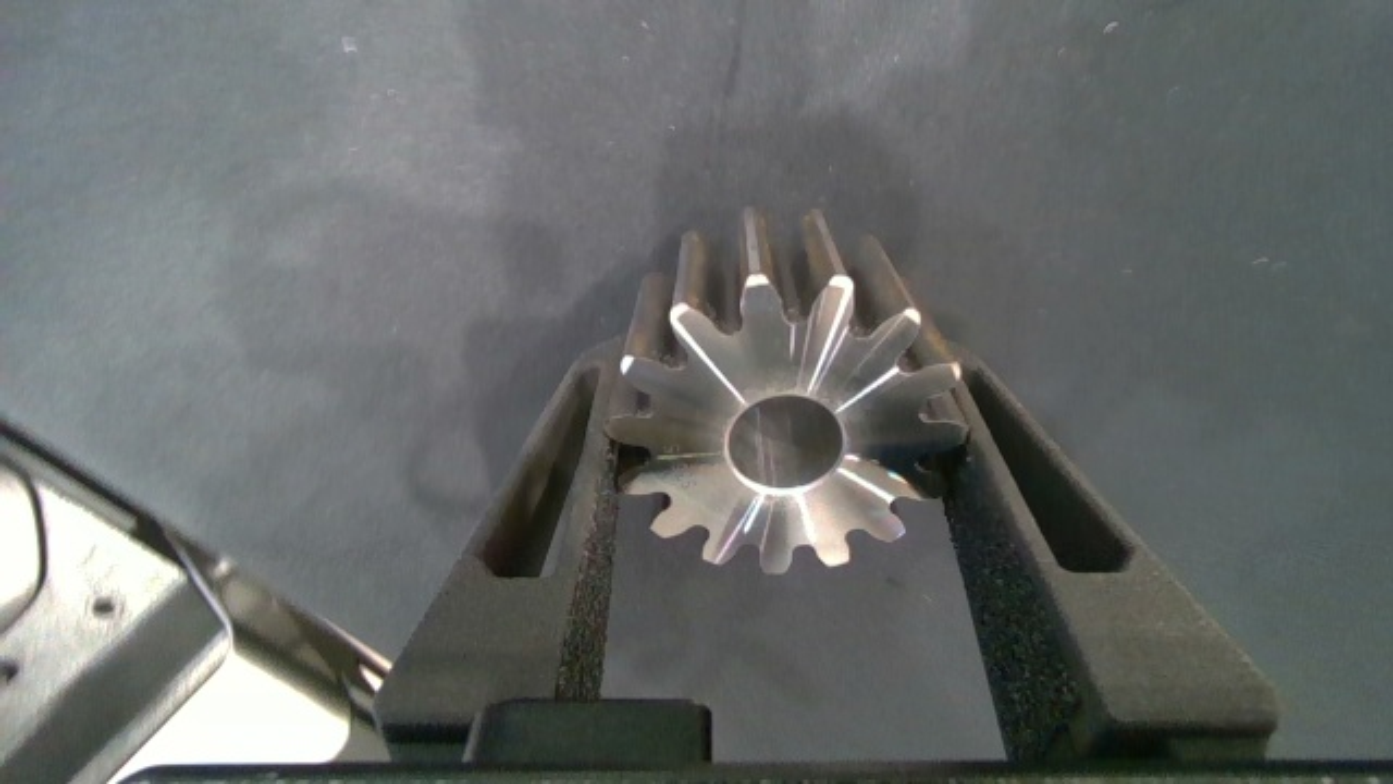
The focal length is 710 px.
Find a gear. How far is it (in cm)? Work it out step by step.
Pixel: (786, 369)
Edges: (624, 358), (965, 428)
Apparent size = sqrt((965 - 624)^2 + (428 - 358)^2) = 348 px
True size: about 4.7 cm
Depth = focal length * true size / apparent size = 710 * 4.7 / 348 = 9.6 cm
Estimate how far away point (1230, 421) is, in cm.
16.5
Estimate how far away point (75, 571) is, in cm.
24.9
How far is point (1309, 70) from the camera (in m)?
0.133
